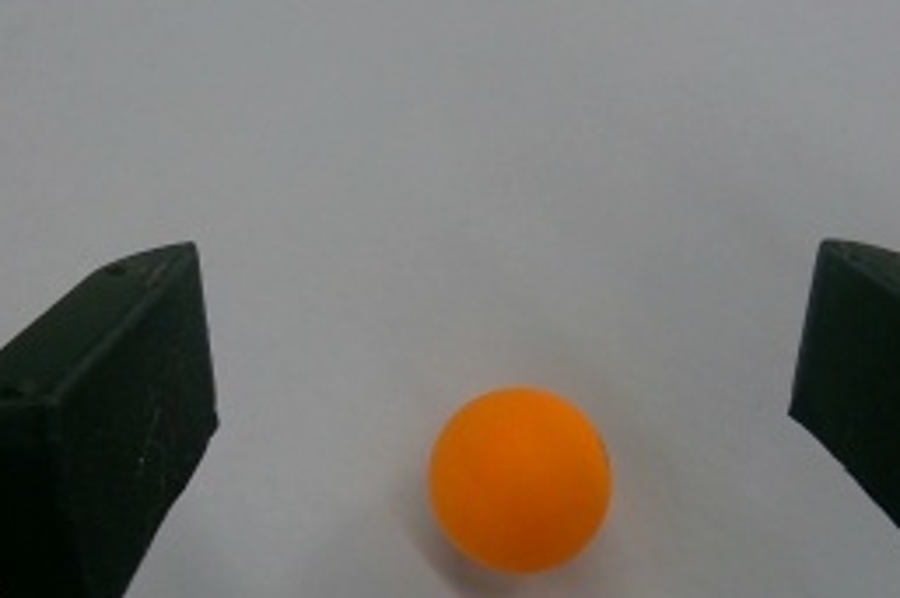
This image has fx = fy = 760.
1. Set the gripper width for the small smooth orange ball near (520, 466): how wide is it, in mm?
around 38 mm
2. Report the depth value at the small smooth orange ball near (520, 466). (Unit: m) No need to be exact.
around 0.16 m
